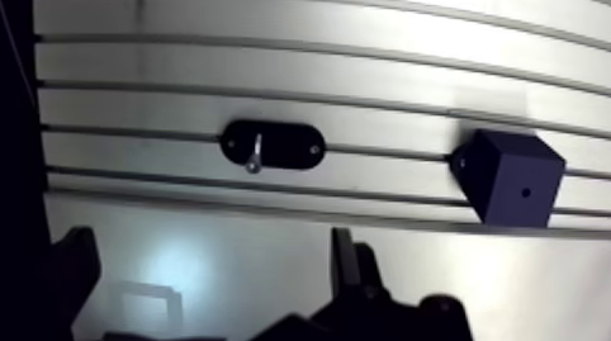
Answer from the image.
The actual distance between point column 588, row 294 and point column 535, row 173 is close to 10.5 inches.
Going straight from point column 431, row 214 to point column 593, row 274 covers 10.0 inches.
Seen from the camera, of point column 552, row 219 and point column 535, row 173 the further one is point column 552, row 219.
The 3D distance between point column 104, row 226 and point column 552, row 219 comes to 20.5 inches.
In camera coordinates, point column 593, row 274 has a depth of 21.4 inches.
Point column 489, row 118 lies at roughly 18.9 inches from the camera.
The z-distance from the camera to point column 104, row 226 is 20.2 inches.
